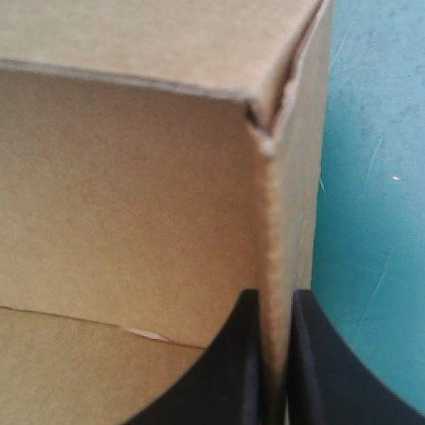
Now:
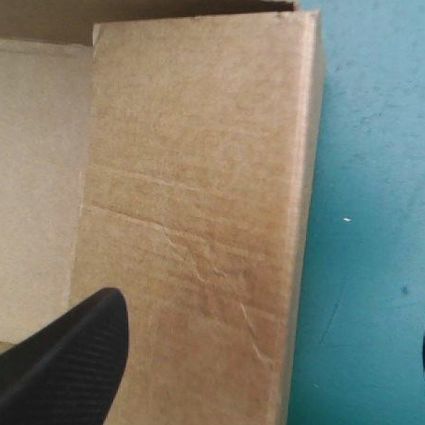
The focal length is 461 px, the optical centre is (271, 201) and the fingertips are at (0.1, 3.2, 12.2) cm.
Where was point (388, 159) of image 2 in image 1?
out of view
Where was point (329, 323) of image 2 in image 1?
[369, 294]
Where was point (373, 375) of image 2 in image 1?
[418, 353]
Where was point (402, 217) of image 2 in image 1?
out of view
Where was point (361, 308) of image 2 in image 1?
[407, 278]
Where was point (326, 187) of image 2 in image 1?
[375, 145]
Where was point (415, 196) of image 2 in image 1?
out of view
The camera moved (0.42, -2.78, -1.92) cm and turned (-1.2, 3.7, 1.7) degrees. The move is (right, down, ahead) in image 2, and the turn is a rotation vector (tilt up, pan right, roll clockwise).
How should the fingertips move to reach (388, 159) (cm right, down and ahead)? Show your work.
Match in image 1: out of view, so can't triangulate
Depth by eye ≈ 24.4 cm
Right of the camera = (x - centre x) · depth / focal length = (388 - 271) · 24.4 / 461 = 6.2 cm
Down from the camera = (y - centre y) · depth / focal length = (159 - 201) · 24.4 / 461 = -2.2 cm
Offset = (right, down, depth) - fingertips = (6.2, -2.2, 24.4) - (0.1, 3.2, 12.2) = (6.1, -5.4, 12.2) cm
Is that point where the fingertips would close? no
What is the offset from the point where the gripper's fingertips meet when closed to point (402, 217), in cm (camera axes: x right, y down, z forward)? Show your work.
Match in image 1: out of view, so can't triangulate
Depth by eye ≈ 24.5 cm
Right of the camera = (x - centre x) · depth / focal length = (402 - 271) · 24.5 / 461 = 7.0 cm
Down from the camera = (y - centre y) · depth / focal length = (217 - 201) · 24.5 / 461 = 0.9 cm
Offset = (right, down, depth) - fingertips = (7.0, 0.9, 24.5) - (0.1, 3.2, 12.2) = (6.9, -2.3, 12.3) cm
Is that point where the fingertips would close? no
